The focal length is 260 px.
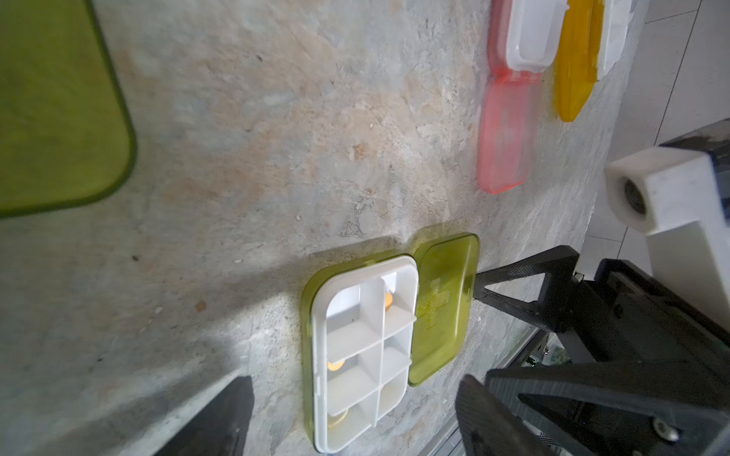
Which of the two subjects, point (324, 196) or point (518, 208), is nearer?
point (324, 196)

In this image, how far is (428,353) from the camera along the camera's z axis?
189 mm

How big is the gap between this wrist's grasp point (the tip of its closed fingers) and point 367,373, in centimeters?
4.6

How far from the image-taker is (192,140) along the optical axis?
72 millimetres

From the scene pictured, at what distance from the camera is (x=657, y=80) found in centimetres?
40.6

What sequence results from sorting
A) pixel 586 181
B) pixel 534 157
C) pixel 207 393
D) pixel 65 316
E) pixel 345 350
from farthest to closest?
1. pixel 586 181
2. pixel 534 157
3. pixel 345 350
4. pixel 207 393
5. pixel 65 316

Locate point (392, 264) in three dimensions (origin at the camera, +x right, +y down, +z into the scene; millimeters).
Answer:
(19, 12, 127)

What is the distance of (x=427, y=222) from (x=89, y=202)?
0.14m

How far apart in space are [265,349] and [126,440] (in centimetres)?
4.6

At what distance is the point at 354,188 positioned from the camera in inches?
4.42

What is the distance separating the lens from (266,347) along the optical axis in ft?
0.34

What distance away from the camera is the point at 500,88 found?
6.56 inches

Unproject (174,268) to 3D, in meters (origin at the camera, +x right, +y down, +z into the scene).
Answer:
(-0.054, 0.008, 0.077)

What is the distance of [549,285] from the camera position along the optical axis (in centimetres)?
20.8

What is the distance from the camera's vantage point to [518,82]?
0.18m

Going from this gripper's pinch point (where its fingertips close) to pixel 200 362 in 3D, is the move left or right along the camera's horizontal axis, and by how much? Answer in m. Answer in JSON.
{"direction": "left", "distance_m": 0.053}

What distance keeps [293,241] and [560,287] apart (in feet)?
0.73

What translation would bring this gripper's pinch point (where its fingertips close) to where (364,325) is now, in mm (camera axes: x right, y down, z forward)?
(5, -8, 38)

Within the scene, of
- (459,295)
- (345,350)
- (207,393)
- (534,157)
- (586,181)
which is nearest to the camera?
(207,393)

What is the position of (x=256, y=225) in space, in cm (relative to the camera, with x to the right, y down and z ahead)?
(-3.4, -0.5, 9.0)

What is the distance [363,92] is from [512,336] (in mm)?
348

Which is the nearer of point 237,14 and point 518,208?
point 237,14

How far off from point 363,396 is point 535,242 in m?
0.27

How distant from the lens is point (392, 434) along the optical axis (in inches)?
7.48

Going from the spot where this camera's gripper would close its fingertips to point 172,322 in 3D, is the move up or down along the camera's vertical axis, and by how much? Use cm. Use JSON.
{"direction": "up", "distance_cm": 2.6}

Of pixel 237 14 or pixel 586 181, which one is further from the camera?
pixel 586 181

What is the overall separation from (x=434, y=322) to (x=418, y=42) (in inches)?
6.18
